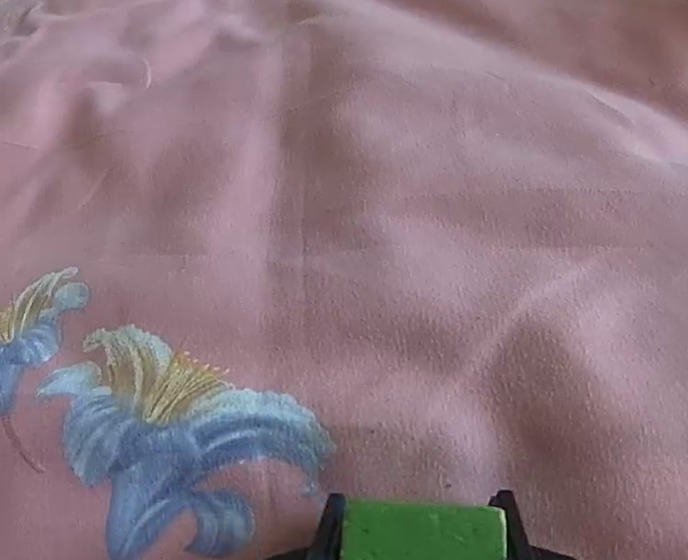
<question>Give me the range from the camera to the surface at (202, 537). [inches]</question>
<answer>4.7</answer>
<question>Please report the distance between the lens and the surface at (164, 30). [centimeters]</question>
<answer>25.9</answer>
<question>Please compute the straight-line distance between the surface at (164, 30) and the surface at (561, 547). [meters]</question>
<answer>0.280</answer>
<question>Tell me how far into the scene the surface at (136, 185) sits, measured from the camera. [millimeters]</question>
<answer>190</answer>
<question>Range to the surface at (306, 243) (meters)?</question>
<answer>0.161</answer>
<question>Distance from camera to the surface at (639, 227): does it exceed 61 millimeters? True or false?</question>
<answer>true</answer>
